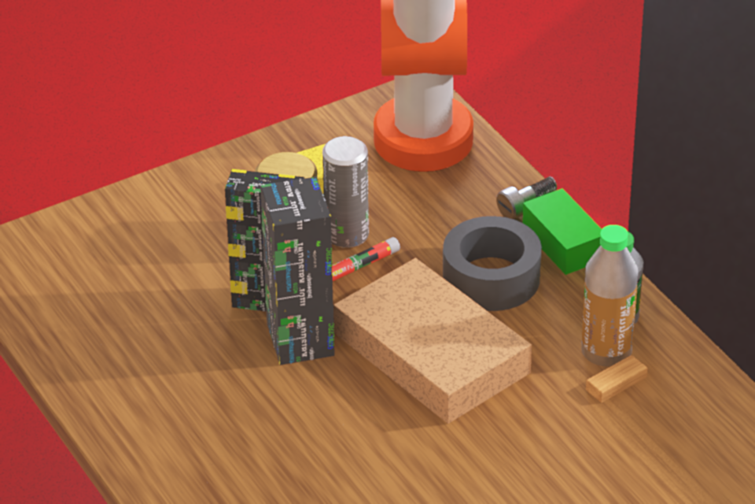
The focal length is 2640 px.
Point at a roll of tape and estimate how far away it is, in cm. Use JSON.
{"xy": [497, 245], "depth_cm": 313.5}
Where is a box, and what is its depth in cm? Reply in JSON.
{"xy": [432, 339], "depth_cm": 297.4}
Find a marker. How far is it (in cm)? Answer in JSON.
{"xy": [365, 257], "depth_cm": 312.7}
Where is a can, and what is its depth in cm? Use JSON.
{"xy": [346, 190], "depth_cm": 310.1}
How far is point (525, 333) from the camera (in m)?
3.047
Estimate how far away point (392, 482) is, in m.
2.868
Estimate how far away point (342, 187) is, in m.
3.098
